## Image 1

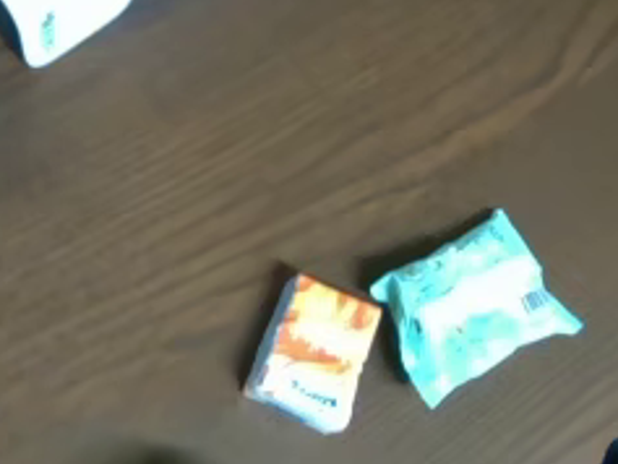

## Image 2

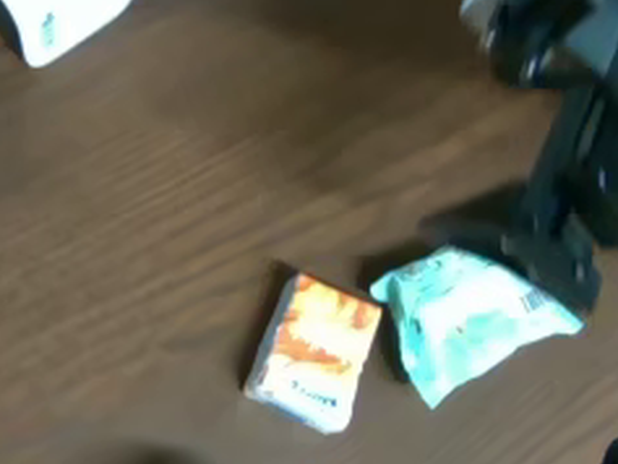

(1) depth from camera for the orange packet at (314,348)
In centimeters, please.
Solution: Maybe 46.9 centimetres.
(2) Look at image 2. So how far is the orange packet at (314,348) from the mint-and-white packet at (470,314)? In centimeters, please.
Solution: Somewhere around 10.0 centimetres.
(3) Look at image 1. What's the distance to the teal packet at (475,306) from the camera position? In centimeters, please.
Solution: It's roughly 51.4 centimetres from the lens.
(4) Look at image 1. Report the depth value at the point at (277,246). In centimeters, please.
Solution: Estimated at 51.5 centimetres.
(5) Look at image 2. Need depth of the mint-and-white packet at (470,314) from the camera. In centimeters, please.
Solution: Approximately 51.1 centimetres.
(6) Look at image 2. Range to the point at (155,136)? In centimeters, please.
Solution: It's 51.3 centimetres away.
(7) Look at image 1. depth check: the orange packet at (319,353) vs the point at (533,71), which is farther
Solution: The more distant is the point at (533,71).
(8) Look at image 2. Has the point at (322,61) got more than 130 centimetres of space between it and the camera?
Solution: No
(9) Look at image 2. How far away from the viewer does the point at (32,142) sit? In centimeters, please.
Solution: About 48.8 centimetres.
